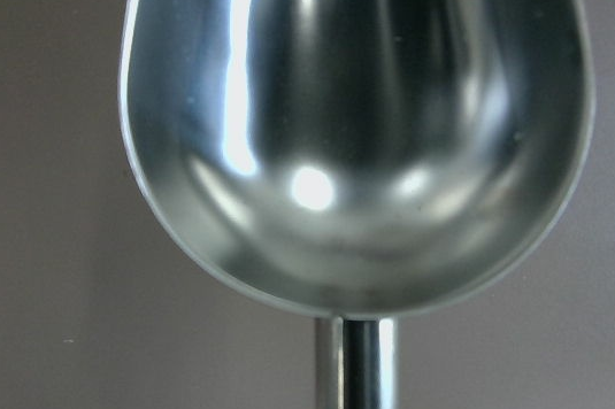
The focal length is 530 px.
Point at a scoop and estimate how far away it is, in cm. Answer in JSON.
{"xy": [355, 124], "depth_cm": 13.3}
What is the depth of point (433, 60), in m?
0.13
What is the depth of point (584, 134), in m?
0.14
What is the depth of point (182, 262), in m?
0.37
